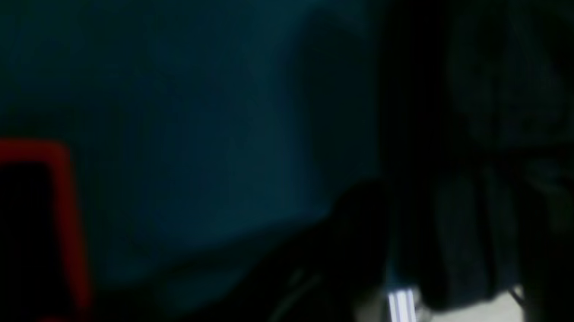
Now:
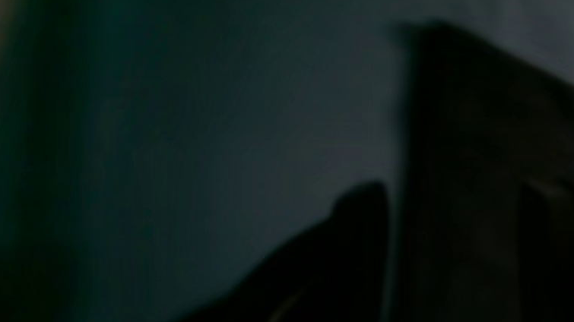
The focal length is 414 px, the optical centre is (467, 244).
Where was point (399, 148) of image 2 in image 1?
out of view
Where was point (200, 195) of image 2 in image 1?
out of view
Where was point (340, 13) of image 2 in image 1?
out of view
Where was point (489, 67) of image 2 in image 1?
out of view
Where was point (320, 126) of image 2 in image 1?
out of view
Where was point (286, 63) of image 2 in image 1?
out of view
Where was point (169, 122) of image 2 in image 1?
out of view
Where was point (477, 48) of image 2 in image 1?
out of view
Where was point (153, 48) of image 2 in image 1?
out of view
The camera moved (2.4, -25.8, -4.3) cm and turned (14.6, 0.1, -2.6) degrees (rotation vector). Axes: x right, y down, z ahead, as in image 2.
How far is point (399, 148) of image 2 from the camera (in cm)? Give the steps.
Same point in image 1: out of view, so can't triangulate
Depth by eye ≈ 17.3 cm
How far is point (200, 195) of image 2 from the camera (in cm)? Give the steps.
Same point in image 1: out of view, so can't triangulate
Depth by eye ≈ 13.6 cm
